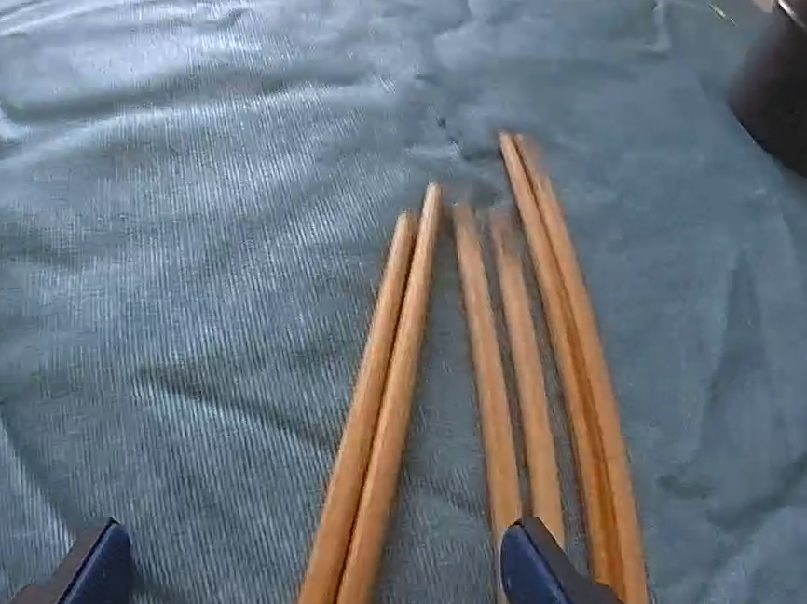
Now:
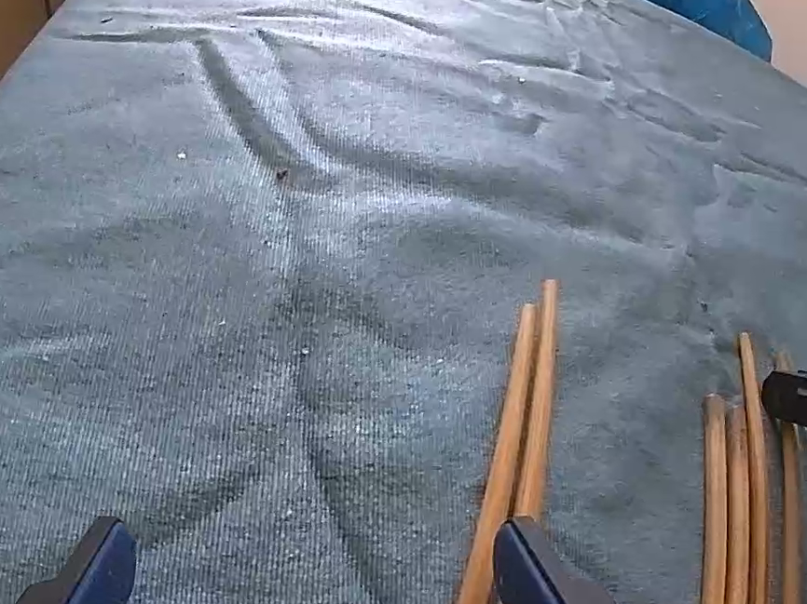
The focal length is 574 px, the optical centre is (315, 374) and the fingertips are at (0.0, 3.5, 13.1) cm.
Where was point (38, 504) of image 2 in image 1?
out of view
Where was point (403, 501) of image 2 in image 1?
[66, 403]
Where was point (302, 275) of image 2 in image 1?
out of view
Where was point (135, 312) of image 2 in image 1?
out of view
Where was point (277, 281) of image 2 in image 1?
out of view
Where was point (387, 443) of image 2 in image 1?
[49, 354]
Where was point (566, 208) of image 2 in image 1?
[259, 81]
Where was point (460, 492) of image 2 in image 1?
[124, 380]
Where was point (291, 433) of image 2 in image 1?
out of view
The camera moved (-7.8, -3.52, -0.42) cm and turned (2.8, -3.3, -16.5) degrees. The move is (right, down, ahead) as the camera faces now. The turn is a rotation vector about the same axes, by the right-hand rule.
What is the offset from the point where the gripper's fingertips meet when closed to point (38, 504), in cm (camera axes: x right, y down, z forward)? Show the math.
Match in image 1: out of view, so can't triangulate
Depth by eye ≈ 13.0 cm
Right of the camera ≈ -7.0 cm
Down from the camera ≈ 3.3 cm
From the fingertips = (right, down, depth) - fingertips = (-7.0, 3.3, 13.0) - (0.0, 3.5, 13.1) = (-7.0, -0.2, -0.1) cm
Between the fingers? no
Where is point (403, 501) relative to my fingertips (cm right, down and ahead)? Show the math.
Match in image 1: (66, 403)
Lens distortion: significant, but it mostly cancels in the depth
Without the rotation = (66, 403) rotated by (-2.8, 3.3, 16.5) degrees = (102, 364)
Parallax in x = 102 - 403 = -301 px
Pixels from centre = 102 - 315 = -213 px
Depth = (focal length × move right - pixels from centre × move ahead) / parallax = (574 × (-7.8) - (-213) × (-0.42)) / (-301) = (-4477.2 - 89.46) / (-301) = -4566.66 / (-301) = 15.2 cm
Right of the camera ≈ 2.4 cm
Down from the camera ≈ 3.5 cm
From the fingertips = (right, down, depth) - fingertips = (2.4, 3.5, 15.2) - (0.0, 3.5, 13.1) = (2.4, 0.0, 2.1) cm
Between the fingers? no
